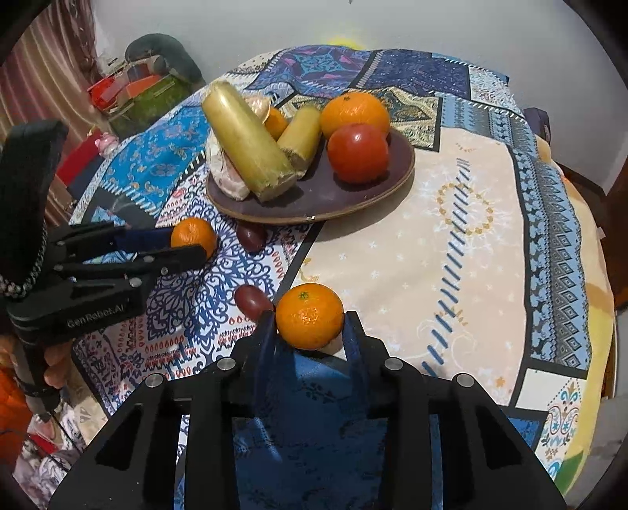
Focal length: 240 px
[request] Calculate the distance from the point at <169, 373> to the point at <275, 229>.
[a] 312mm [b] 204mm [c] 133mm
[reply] c
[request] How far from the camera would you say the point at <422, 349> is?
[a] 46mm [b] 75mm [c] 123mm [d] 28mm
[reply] c
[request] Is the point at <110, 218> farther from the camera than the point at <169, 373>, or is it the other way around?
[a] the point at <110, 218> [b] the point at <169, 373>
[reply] a
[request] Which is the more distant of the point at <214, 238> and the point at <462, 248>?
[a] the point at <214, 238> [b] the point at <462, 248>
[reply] a
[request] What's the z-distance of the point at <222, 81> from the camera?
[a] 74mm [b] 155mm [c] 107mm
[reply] b
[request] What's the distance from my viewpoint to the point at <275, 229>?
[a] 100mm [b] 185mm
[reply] b
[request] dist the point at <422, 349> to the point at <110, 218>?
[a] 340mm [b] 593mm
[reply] a
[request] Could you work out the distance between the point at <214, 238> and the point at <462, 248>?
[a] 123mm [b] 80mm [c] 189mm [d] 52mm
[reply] c
